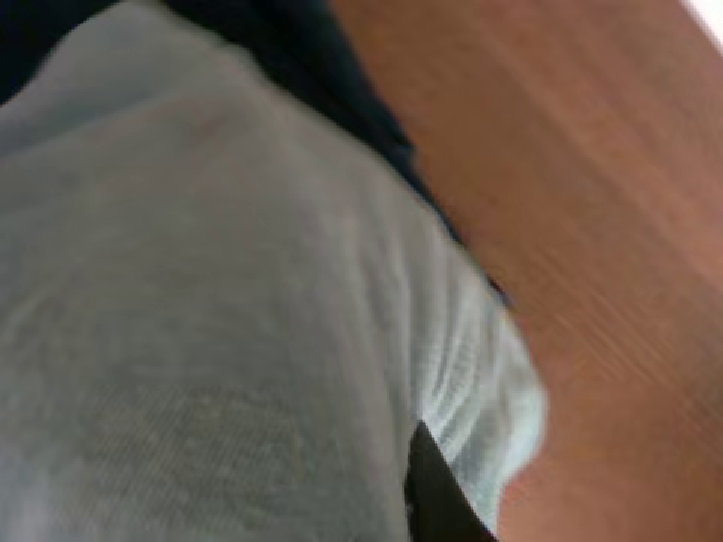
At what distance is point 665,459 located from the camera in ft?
1.08

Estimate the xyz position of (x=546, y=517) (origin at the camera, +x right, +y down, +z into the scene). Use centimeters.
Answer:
(11.5, 15.4, 29.8)

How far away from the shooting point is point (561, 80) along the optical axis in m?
0.30

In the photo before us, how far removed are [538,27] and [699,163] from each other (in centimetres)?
15.9

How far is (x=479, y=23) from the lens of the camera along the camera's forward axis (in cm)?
28.0

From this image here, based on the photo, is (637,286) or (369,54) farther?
(637,286)

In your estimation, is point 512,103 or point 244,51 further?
point 512,103

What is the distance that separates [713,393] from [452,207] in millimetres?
252

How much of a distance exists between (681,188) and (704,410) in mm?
161

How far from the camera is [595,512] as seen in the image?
1.017 feet

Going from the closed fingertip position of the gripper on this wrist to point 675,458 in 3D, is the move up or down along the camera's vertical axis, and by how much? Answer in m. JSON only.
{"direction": "down", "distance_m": 0.099}

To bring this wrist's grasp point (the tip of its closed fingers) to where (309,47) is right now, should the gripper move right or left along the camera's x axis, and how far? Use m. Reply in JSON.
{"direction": "left", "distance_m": 0.029}

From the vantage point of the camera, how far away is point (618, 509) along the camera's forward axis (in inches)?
12.44

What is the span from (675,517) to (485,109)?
31.2 centimetres

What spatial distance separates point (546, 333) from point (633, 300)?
0.245 feet

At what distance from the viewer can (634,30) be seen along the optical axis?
0.32 metres

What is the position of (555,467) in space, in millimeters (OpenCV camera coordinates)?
(121, 123, 299)

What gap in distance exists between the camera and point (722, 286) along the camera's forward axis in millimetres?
345

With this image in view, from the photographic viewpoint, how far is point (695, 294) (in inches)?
13.25

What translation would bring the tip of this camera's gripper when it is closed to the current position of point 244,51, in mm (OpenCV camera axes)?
(-59, -137, 138)

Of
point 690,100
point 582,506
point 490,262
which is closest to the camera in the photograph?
point 490,262

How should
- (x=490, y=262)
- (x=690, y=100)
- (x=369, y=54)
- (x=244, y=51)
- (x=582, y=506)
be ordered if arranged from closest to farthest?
(x=244, y=51), (x=369, y=54), (x=490, y=262), (x=582, y=506), (x=690, y=100)

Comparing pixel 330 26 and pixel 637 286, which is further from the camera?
pixel 637 286

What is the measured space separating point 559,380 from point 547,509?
81 mm

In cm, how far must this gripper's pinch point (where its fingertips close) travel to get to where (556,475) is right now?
25.5

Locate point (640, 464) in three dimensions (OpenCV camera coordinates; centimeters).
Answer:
(19.1, 13.2, 32.2)

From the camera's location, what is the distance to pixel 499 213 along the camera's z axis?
0.934 feet
